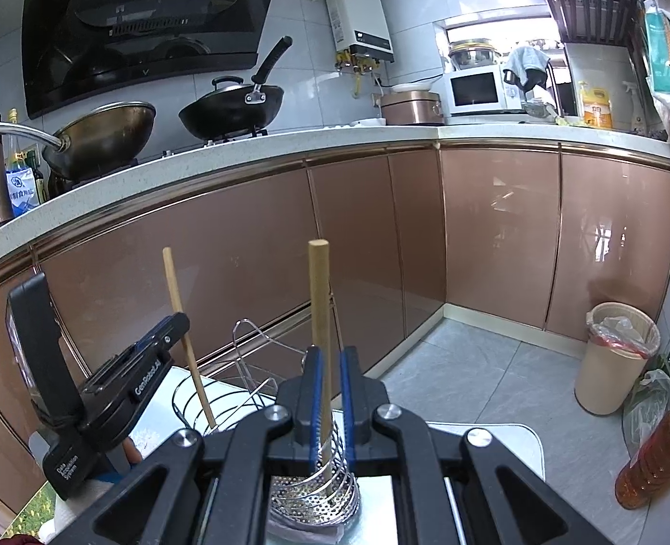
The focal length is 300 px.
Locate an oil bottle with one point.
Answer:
[662,448]

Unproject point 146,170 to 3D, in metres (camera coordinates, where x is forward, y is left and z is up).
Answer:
(0.385, 0.303, 0.167)

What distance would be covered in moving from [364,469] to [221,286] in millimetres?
520

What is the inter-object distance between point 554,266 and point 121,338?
1191 mm

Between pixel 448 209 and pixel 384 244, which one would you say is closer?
pixel 384 244

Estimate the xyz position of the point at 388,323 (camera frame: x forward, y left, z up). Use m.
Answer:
(0.940, -0.175, -0.165)

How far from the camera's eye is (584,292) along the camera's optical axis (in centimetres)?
72.5

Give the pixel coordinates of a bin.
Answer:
(619,357)

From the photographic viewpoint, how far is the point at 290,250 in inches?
24.76

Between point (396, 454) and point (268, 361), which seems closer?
point (396, 454)

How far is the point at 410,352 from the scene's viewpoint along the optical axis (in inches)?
43.02

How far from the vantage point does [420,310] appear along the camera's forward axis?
3.518 ft

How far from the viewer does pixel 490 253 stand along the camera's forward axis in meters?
0.976

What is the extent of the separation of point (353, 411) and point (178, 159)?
48.8cm

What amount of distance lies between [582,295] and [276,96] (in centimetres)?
115.4

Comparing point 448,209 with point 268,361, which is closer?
point 268,361

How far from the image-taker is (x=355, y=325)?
0.827 meters

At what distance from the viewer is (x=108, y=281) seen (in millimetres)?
382

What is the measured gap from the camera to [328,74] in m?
1.241
